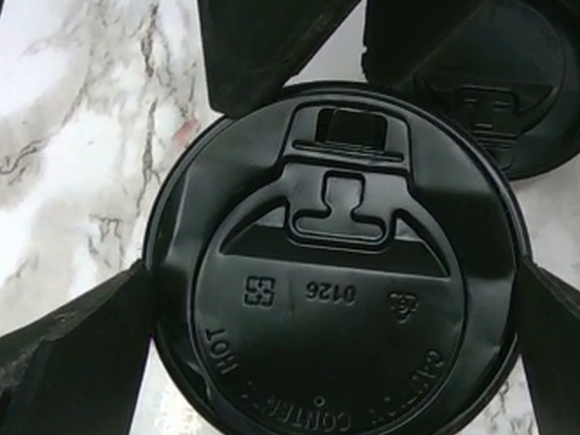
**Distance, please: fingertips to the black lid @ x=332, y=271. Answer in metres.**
0.006 m.

